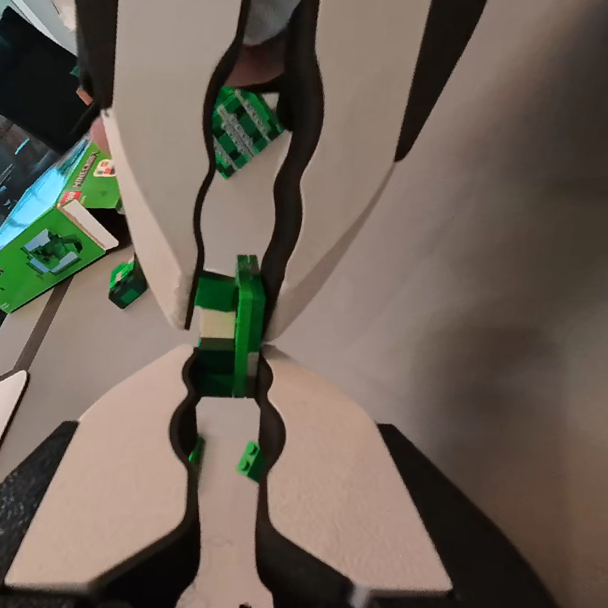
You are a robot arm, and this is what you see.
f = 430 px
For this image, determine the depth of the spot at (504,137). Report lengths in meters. 0.252 m
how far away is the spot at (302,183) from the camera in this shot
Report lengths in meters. 0.113 m
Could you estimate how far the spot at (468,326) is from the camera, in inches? 7.4 in
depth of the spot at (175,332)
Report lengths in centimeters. 30.5 cm
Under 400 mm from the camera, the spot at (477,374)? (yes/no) Yes
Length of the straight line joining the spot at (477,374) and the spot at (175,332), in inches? 8.1 in
